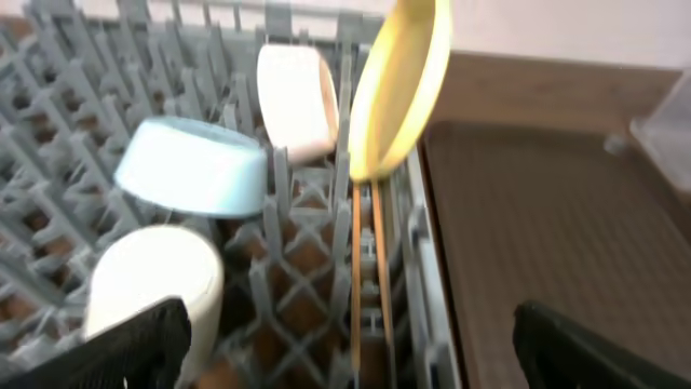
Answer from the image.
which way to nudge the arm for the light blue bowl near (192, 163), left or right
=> Left
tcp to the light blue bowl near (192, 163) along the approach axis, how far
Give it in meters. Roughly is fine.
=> 0.15 m
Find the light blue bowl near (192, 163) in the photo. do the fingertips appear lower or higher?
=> Lower
